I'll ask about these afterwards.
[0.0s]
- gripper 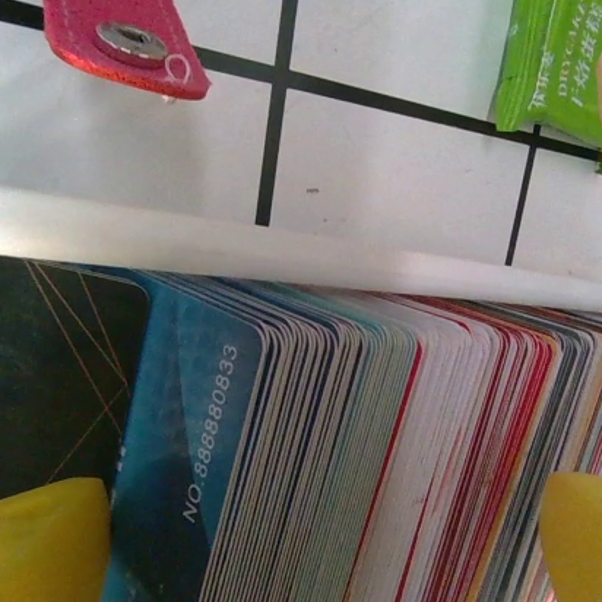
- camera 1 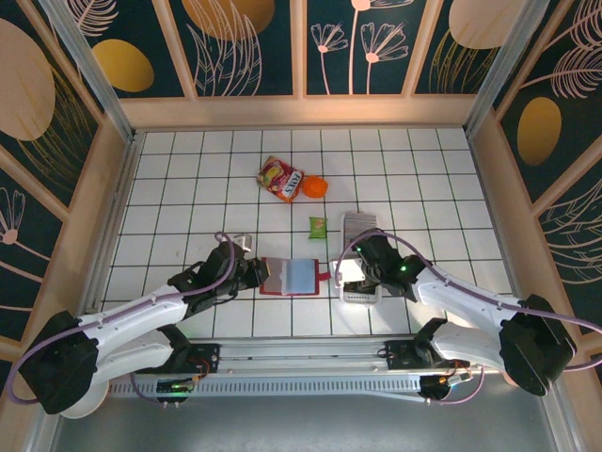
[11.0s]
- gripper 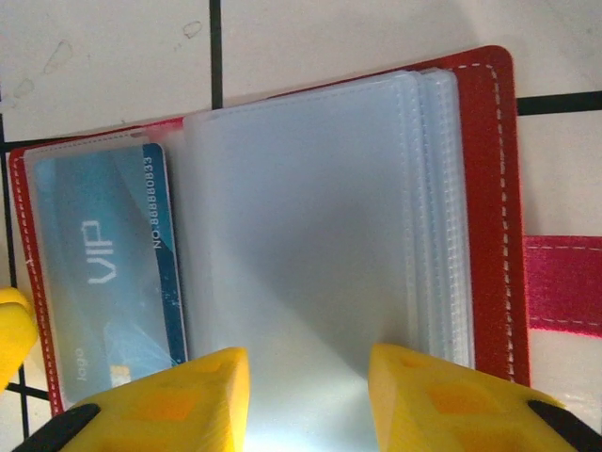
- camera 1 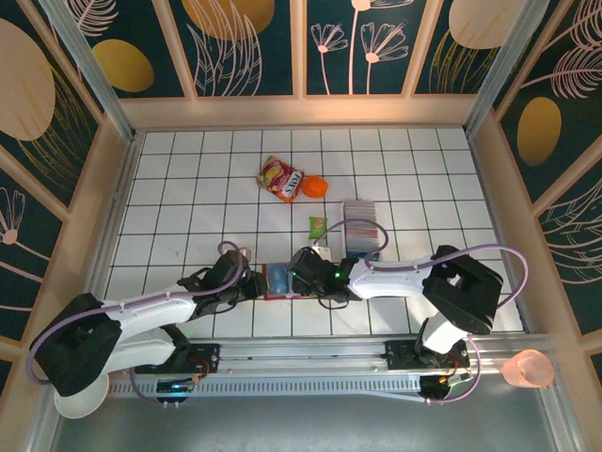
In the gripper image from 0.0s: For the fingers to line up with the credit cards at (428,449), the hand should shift 1.9 centimeters right.
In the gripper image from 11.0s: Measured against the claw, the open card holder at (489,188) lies right.
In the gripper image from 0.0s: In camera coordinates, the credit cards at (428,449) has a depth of 10.3 centimeters.
